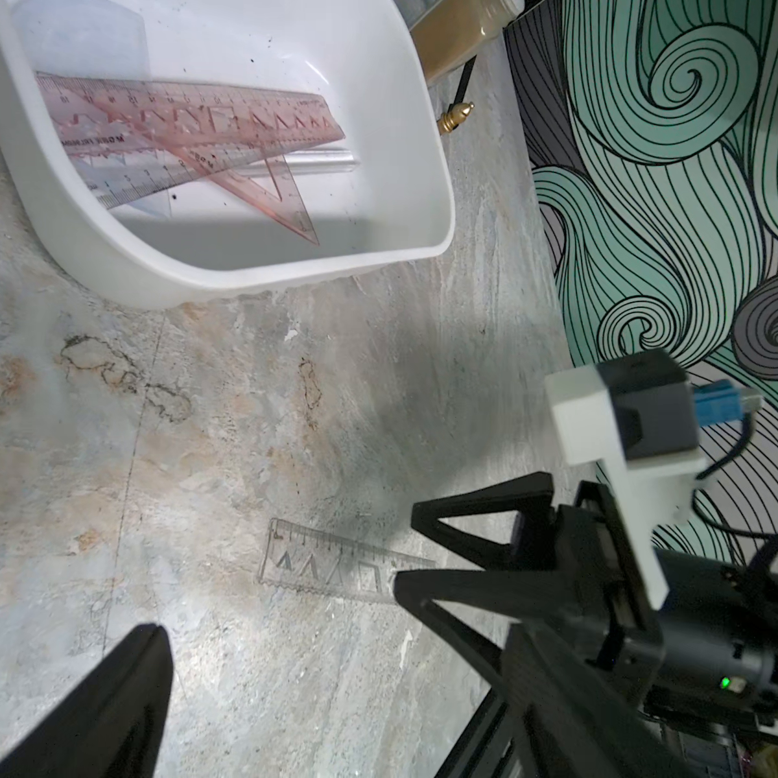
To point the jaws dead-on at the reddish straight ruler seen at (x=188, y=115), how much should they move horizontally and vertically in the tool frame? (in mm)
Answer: The gripper should go 74 mm to the left and 107 mm up.
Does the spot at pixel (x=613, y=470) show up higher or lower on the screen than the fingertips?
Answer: In the picture, the spot at pixel (x=613, y=470) appears higher than the fingertips.
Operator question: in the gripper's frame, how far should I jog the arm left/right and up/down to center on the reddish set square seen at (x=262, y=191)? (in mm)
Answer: The alignment correction needed for the reddish set square seen at (x=262, y=191) in the gripper's own frame is 42 mm to the left and 74 mm up.
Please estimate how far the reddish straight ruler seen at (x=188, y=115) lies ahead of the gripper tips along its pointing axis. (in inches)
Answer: 7.4 in forward.
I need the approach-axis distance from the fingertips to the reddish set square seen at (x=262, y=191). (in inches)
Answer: About 8.0 in along the axis.
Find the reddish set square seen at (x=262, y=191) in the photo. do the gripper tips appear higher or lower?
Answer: In the photo, the gripper tips appear lower than the reddish set square seen at (x=262, y=191).
